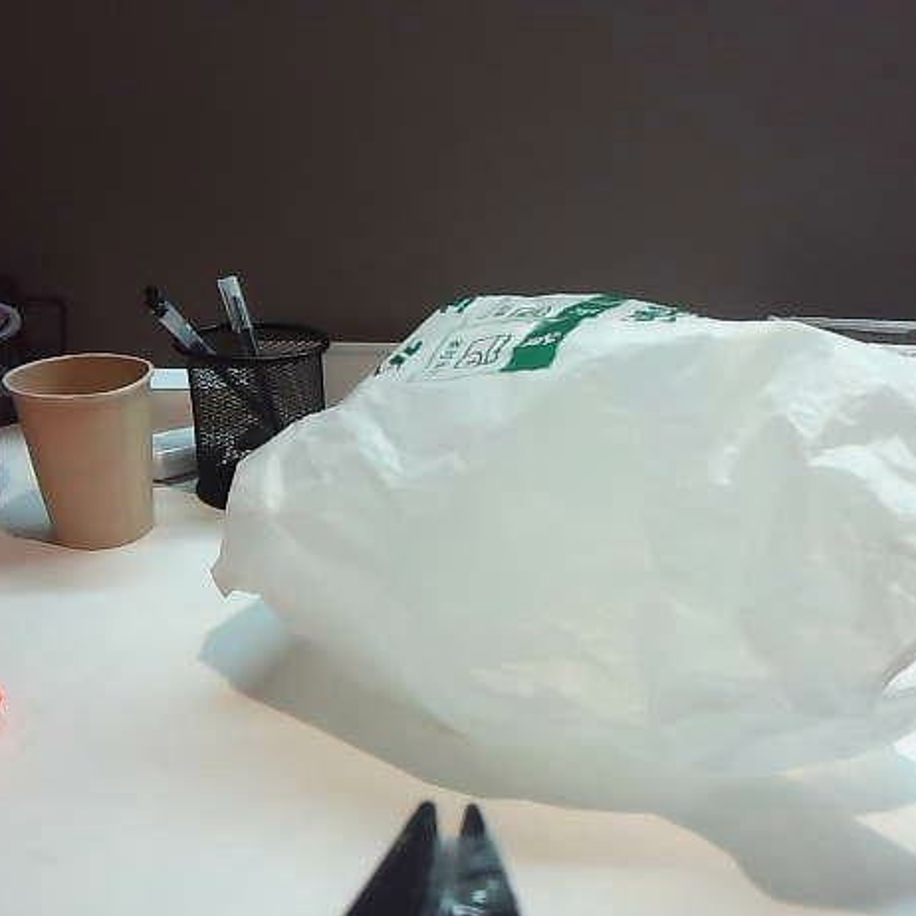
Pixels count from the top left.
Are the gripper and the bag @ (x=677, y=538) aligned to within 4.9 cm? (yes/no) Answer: No
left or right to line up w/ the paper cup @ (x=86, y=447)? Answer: From what I can see, left.
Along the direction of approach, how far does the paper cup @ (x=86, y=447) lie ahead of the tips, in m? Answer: Approximately 0.354 m.
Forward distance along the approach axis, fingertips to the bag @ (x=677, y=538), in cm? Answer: 20.0 cm ahead.
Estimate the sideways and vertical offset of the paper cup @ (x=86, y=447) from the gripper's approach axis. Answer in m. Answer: It's 0.228 m to the left and 0.135 m down in the gripper's frame.
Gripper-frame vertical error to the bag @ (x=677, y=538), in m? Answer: The up/down move of the end effector in its own frame that lines it up with the bag @ (x=677, y=538) is 0.091 m down.
